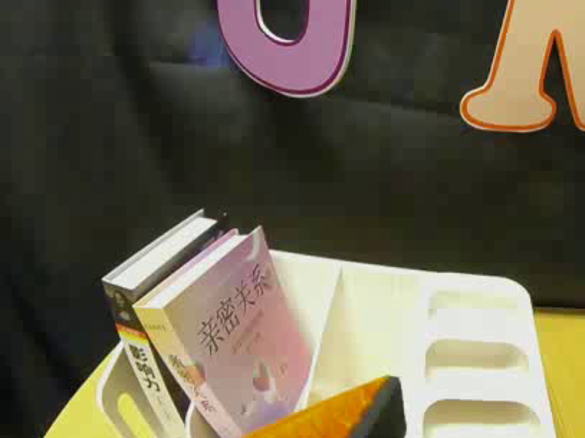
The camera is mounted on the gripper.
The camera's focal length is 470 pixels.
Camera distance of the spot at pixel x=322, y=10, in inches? Maybe 18.6 in.
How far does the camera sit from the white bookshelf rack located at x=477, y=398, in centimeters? That's 28.5 cm.
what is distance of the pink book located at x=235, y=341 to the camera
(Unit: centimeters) That's 35.3 cm.
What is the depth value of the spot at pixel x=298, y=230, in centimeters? 63.3 cm or so.
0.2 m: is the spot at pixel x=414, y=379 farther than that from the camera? yep
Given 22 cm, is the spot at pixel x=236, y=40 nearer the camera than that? nope
